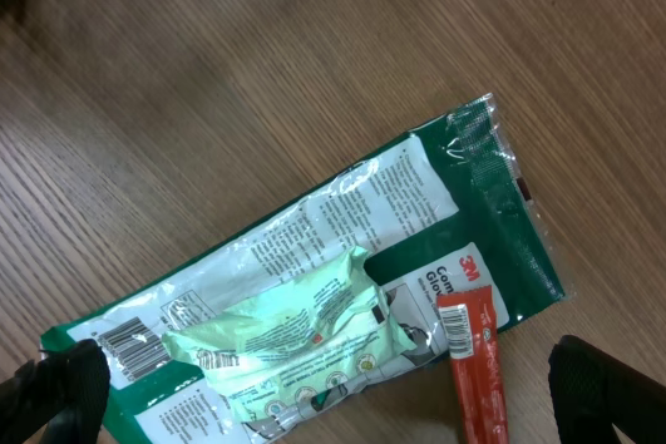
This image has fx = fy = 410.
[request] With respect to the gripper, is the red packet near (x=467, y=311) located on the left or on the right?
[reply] right
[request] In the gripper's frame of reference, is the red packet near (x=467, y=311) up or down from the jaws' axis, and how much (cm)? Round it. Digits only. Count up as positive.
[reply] -8
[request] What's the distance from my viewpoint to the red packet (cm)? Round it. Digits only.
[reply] 24
